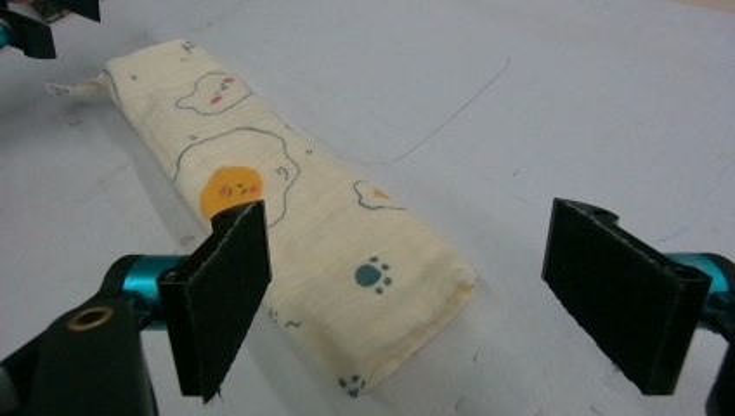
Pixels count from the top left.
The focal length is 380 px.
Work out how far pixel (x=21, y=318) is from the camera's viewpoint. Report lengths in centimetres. 20.1 cm
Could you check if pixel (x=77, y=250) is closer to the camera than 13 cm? No
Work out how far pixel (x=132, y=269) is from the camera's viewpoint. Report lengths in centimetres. 7.3 cm
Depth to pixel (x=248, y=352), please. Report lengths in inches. 6.6 in
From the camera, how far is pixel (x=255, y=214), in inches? 3.7 in
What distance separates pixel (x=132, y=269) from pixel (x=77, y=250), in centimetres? 19.7 cm
